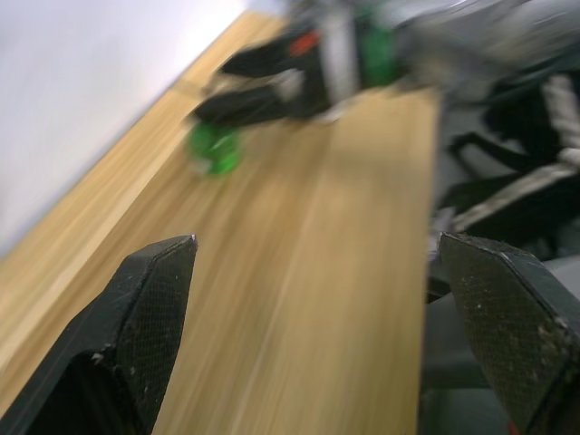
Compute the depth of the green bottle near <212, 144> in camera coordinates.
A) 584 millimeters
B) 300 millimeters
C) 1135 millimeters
B) 300 millimeters
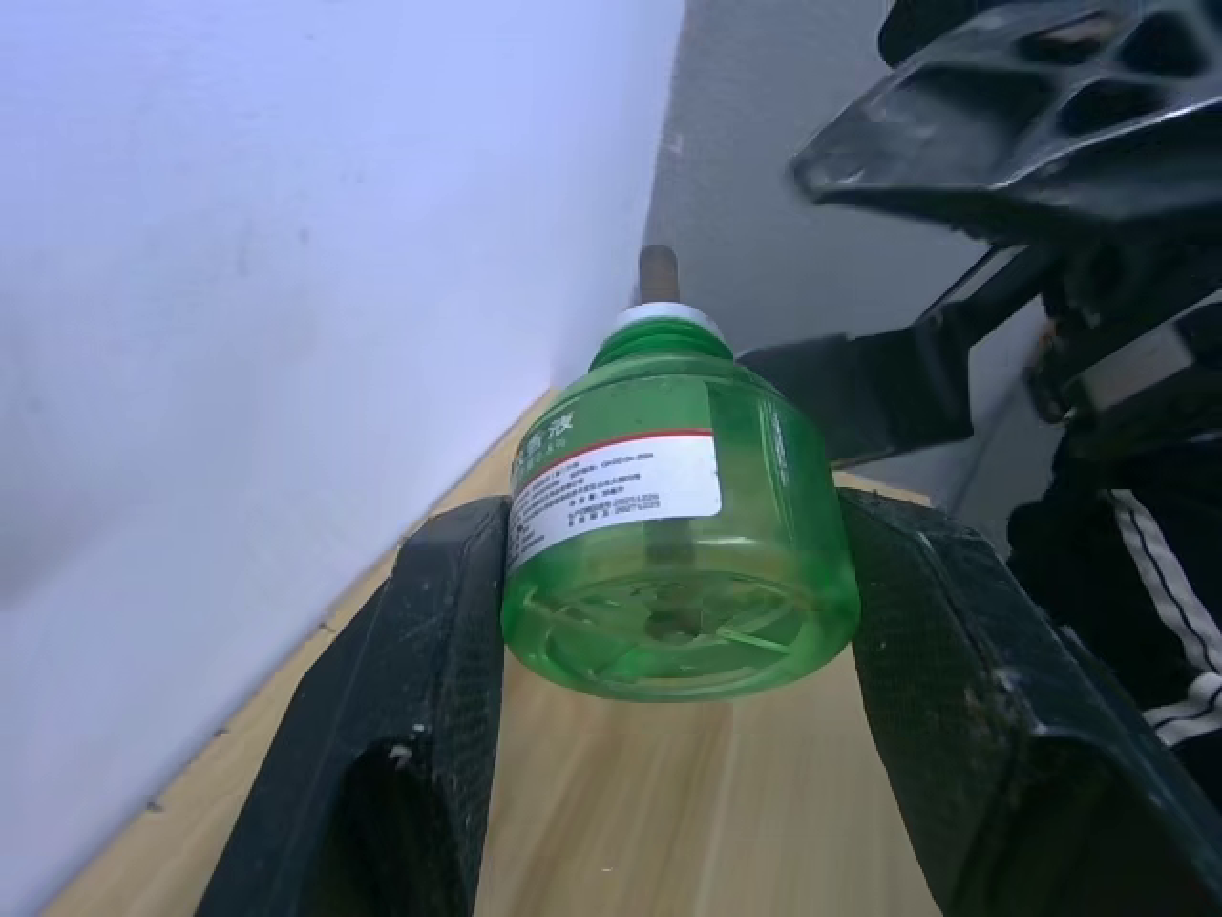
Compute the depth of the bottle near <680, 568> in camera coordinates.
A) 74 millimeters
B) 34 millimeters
A) 74 millimeters
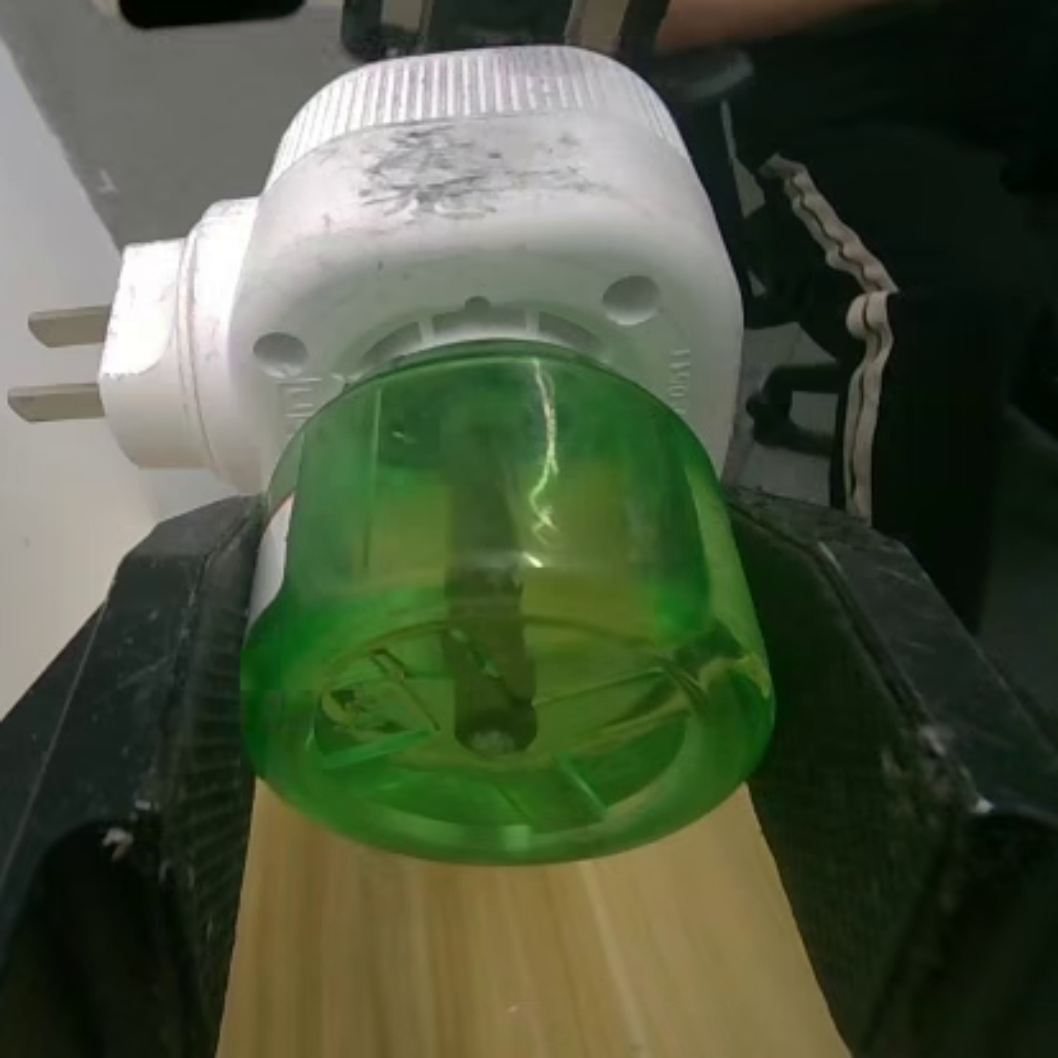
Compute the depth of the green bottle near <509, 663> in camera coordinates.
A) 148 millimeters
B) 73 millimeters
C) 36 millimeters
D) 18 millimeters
B) 73 millimeters
